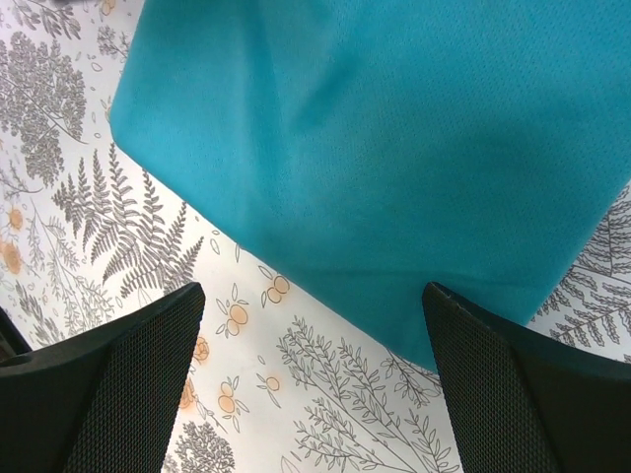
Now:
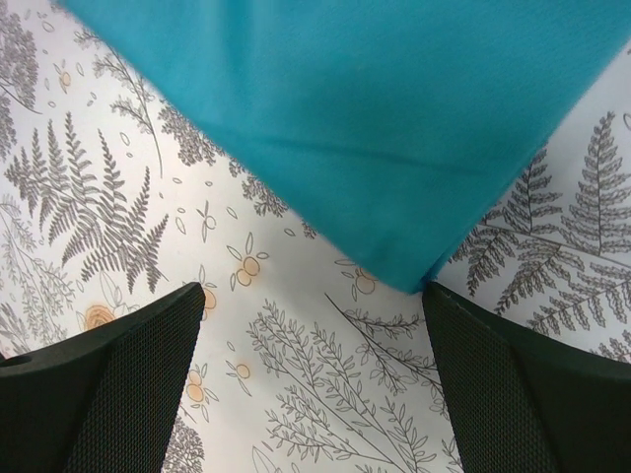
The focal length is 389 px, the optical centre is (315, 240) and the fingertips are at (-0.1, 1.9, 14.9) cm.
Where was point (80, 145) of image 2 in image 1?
[122, 172]
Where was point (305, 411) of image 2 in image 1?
[332, 422]
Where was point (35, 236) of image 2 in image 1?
[78, 255]
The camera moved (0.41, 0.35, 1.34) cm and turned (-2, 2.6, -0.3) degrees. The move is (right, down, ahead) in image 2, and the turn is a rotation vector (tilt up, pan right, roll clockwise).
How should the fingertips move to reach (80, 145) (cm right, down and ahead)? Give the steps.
Match in image 1: (122, 172)
Lens distortion: small, but the point shifts too little to triangulate reliably
Depth by eye ≈ 23.1 cm
Right of the camera ≈ -14.2 cm
Down from the camera ≈ -5.8 cm
From the fingertips = (right, down, depth) − fingertips = (-14.2, -5.8, 23.1) − (-0.1, 1.9, 14.9) = (-14.1, -7.7, 8.2) cm
Is that point where the fingertips would close? no
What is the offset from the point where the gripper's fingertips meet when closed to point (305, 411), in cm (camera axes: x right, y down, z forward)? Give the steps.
Match in image 1: (332, 422)
Lens distortion: small
Without the rotation = (332, 422) rotated by (2, -2.6, 0.3) degrees = (313, 406)
Disparity in x = 313 − 305 = 8 px, too small to triangulate
Depth by eye ≈ 19.0 cm
Right of the camera = (x − centre x) × depth / focal length = (305 − 315) × 19.0 / 389 = -0.5 cm
Down from the camera = (y − centre y) × depth / focal length = (411 − 240) × 19.0 / 389 = 8.4 cm
From the fingertips = (right, down, depth) − fingertips = (-0.5, 8.4, 19.0) − (-0.1, 1.9, 14.9) = (-0.4, 6.5, 4.1) cm
Is that point where the fingertips would close? no
